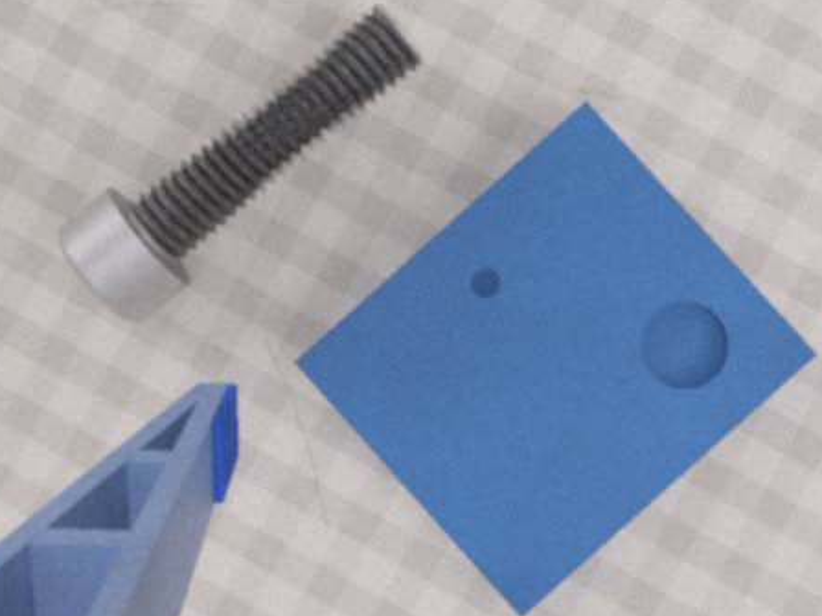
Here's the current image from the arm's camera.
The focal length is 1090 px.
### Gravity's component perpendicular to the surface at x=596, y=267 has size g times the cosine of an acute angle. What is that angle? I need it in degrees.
0°

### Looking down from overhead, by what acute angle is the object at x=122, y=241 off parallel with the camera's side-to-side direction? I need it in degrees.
39°

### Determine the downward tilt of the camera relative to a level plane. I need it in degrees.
88°

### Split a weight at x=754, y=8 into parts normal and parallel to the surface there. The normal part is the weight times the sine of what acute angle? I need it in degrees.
90°

